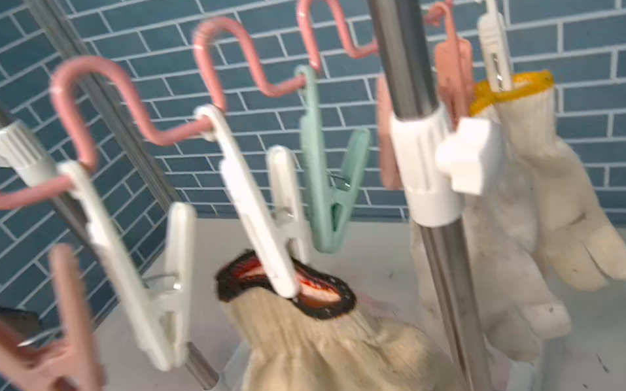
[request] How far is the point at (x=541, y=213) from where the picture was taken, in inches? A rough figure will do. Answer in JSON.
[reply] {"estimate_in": 10}
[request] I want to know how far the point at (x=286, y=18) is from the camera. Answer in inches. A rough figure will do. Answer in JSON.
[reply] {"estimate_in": 27}
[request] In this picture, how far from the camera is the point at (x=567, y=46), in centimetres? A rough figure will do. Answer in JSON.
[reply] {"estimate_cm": 53}
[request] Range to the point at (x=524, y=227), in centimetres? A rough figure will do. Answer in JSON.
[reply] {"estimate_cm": 24}
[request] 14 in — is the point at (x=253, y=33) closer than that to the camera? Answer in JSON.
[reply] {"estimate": false}
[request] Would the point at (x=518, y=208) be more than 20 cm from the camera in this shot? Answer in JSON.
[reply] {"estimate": true}
